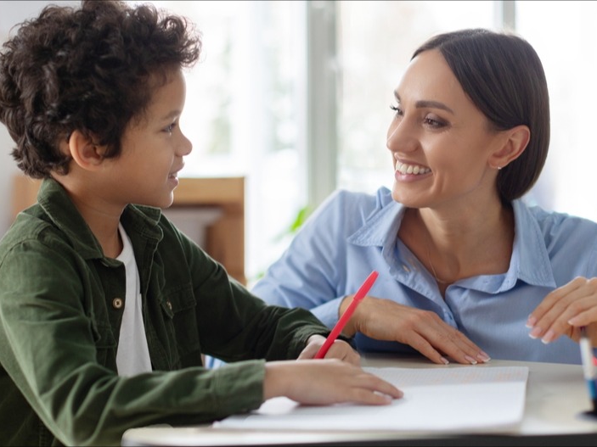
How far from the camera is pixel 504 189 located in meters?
1.80

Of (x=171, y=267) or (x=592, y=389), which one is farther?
(x=171, y=267)

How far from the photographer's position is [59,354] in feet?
3.66

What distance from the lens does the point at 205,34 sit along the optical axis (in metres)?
4.07

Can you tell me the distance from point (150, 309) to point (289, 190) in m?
2.82

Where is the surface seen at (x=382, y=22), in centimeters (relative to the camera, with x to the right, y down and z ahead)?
(39, -92, 451)

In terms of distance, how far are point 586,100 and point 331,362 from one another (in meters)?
4.31

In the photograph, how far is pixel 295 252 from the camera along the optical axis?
6.27 feet

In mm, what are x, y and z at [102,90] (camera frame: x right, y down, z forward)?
(-261, -178, 1320)

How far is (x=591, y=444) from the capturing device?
104cm

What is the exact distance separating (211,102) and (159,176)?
2802mm

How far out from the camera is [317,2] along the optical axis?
4.16 m

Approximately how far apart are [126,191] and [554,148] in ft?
13.3

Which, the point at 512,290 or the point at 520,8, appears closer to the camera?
the point at 512,290

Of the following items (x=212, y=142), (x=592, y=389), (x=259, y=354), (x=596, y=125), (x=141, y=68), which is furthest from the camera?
(x=596, y=125)

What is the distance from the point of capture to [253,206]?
4085 mm

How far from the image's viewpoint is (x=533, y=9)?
4.96 meters

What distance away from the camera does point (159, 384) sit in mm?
1105

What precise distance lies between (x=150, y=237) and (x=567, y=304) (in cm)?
62

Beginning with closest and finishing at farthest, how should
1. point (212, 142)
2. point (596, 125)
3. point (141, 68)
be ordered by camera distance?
point (141, 68), point (212, 142), point (596, 125)

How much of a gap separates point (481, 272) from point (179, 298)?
0.54 meters

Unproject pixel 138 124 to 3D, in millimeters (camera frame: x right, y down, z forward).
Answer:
(-221, -138, 1370)

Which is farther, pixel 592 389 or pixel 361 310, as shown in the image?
pixel 361 310
